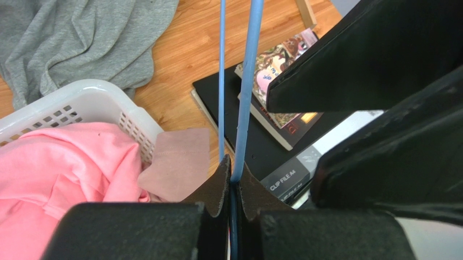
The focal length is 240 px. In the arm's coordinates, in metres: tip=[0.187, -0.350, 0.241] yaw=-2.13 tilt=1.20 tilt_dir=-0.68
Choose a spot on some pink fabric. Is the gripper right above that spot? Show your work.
Pink fabric: at (174, 175)
Where the gripper would land: (187, 187)
Error right in the picture ≈ -0.029 m
Error up in the picture ≈ 0.002 m
Picture right, in the arm's axes = (cos(yaw), sin(yaw)) = (cos(-2.13), sin(-2.13)) = (-0.531, -0.848)
Picture up, in the arm's axes = (-sin(yaw), cos(yaw)) = (0.848, -0.531)
Move = error right * picture right + error up * picture up = -0.029 * (-0.531, -0.848) + 0.002 * (0.848, -0.531) = (0.017, 0.024) m
Goal = tip + move = (0.187, -0.350) + (0.017, 0.024) = (0.204, -0.326) m
Distance to move = sqrt(0.017^2 + 0.024^2) = 0.029 m
Lined up (within 0.02 m)? 0.029 >= 0.02, so no
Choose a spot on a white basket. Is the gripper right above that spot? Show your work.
White basket: at (89, 101)
Where the gripper would land: (187, 187)
Error right in the picture ≈ -0.126 m
Error up in the picture ≈ 0.080 m
Picture right, in the arm's axes = (cos(yaw), sin(yaw)) = (cos(-2.13), sin(-2.13)) = (-0.531, -0.848)
Picture up, in the arm's axes = (-sin(yaw), cos(yaw)) = (0.848, -0.531)
Move = error right * picture right + error up * picture up = -0.126 * (-0.531, -0.848) + 0.080 * (0.848, -0.531) = (0.135, 0.064) m
Goal = tip + move = (0.187, -0.350) + (0.135, 0.064) = (0.322, -0.286) m
Distance to move = sqrt(0.135^2 + 0.064^2) = 0.149 m
Lined up (within 0.02 m)? 0.149 >= 0.02, so no
